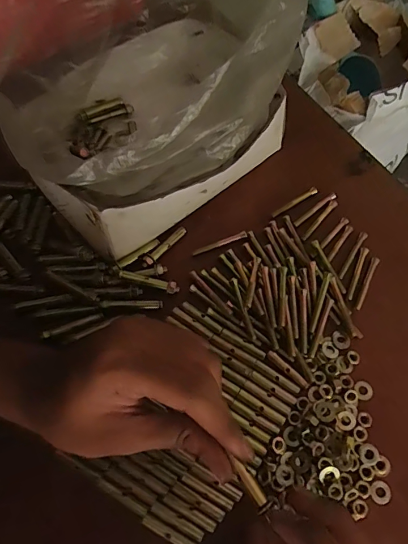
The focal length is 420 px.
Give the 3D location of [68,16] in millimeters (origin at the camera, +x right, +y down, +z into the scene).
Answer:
(-112, -212, 352)

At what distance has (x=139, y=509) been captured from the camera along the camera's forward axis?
271 mm

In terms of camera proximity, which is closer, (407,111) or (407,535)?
(407,535)

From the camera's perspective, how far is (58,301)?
0.326 m

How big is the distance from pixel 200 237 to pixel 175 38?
185 mm

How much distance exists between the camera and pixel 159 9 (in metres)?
0.355

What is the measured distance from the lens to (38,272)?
0.335 meters

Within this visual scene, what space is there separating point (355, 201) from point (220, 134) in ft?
0.556

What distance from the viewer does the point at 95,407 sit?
229 mm

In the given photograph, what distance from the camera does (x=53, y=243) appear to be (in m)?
0.344

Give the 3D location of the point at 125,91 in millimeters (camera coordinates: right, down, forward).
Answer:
(-73, -169, 396)

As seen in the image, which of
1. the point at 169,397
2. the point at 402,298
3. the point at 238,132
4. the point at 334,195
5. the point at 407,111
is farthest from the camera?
the point at 407,111

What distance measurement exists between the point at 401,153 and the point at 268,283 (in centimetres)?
47.4

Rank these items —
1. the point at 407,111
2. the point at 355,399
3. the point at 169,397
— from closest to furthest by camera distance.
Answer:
the point at 169,397 → the point at 355,399 → the point at 407,111

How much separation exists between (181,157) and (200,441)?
170mm

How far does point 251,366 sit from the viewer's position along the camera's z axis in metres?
0.308

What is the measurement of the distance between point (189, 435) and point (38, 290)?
0.174 meters

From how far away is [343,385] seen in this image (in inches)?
12.03

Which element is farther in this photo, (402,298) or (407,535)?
(402,298)

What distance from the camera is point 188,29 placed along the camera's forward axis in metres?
0.384

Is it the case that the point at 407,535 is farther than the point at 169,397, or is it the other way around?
the point at 407,535

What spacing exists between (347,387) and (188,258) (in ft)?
0.512

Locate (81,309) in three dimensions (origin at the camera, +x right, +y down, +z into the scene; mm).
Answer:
(-93, 29, 323)
